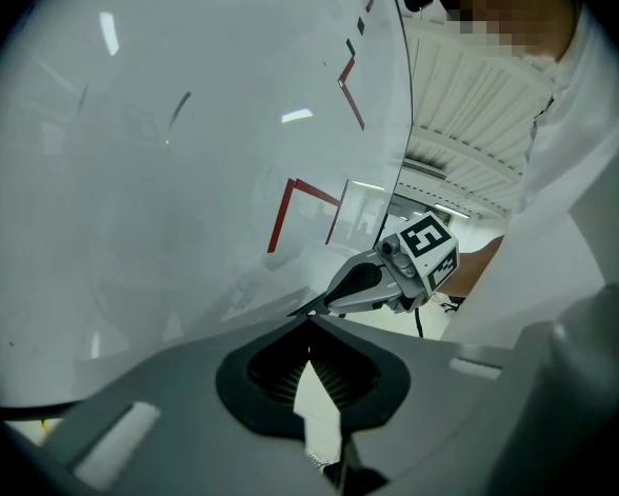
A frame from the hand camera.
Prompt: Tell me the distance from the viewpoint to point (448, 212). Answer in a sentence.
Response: From the viewpoint of this photo, point (448, 212) is 475 cm away.

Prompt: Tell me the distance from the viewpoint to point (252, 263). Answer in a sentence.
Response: From the viewpoint of this photo, point (252, 263) is 15 cm away.

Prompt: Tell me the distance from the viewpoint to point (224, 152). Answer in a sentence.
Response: From the viewpoint of this photo, point (224, 152) is 9 cm away.

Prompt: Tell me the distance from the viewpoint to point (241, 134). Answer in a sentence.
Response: From the viewpoint of this photo, point (241, 134) is 9 cm away.

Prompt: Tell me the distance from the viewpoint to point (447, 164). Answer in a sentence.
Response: From the viewpoint of this photo, point (447, 164) is 258 cm away.

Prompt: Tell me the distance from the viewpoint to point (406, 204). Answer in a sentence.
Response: From the viewpoint of this photo, point (406, 204) is 515 cm away.

